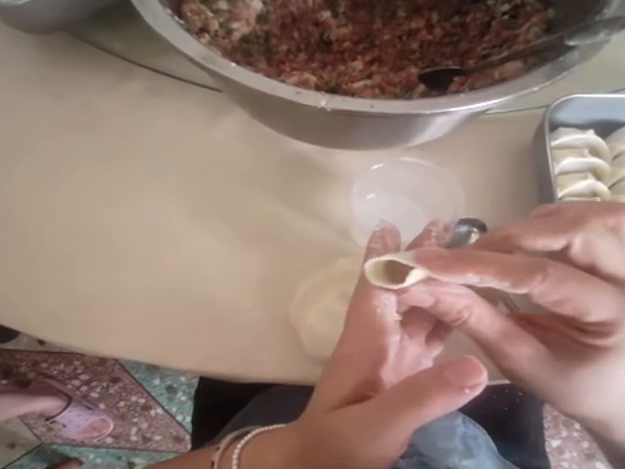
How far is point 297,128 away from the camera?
288 mm

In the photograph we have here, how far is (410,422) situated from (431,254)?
0.076m

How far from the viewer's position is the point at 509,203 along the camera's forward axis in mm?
328

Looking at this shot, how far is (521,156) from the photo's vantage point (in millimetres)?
332

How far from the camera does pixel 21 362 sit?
39.67 inches

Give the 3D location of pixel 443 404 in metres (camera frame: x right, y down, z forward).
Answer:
(0.044, 0.075, 0.132)

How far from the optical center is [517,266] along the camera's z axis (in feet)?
0.441

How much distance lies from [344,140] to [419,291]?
18.1 cm

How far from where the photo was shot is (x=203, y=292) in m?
0.288

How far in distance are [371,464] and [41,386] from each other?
1144mm

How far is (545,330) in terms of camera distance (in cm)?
14.5

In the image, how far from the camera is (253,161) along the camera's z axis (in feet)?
1.078

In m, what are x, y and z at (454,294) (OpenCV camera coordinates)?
(0.052, 0.029, 0.149)

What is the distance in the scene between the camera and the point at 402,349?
182 millimetres

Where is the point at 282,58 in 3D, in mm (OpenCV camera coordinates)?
(-19, -149, 294)
